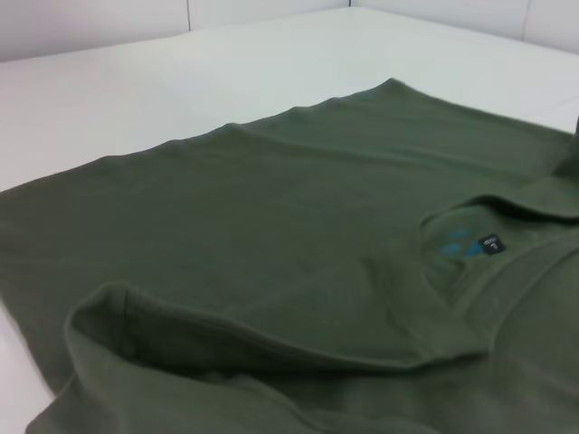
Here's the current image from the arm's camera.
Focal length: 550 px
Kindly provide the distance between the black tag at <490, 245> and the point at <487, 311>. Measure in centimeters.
7.4 centimeters
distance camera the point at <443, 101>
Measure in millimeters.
634 millimeters
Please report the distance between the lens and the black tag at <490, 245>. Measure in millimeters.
382 millimeters
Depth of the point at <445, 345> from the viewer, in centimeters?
29.6 centimeters
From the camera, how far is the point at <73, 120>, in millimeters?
592 millimeters
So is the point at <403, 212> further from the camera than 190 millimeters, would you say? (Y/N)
Y
